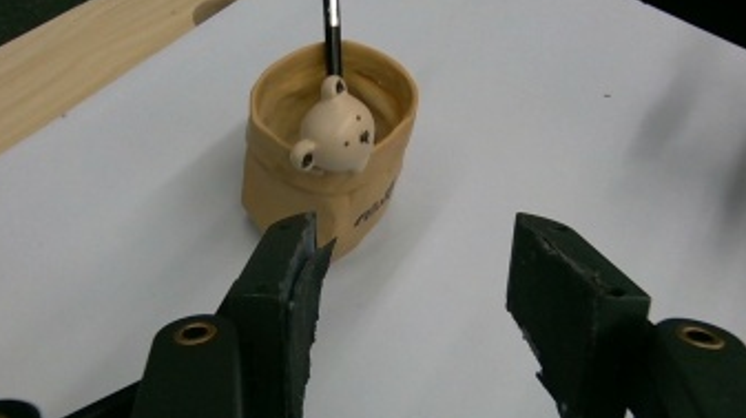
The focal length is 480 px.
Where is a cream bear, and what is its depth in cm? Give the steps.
Location: (333, 138)
Edges: (323, 172), (353, 95)
Apparent size = √((353 - 323)² + (172 - 95)²) = 83 px
Real size ≈ 2.9 cm
Distance = focal length · real size / apparent size = 480 · 2.9 / 83 = 16.8 cm
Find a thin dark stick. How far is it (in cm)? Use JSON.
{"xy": [333, 9], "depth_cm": 21.4}
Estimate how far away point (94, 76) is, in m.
0.321
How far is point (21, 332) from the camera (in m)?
0.212
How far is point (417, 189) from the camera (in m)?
0.285
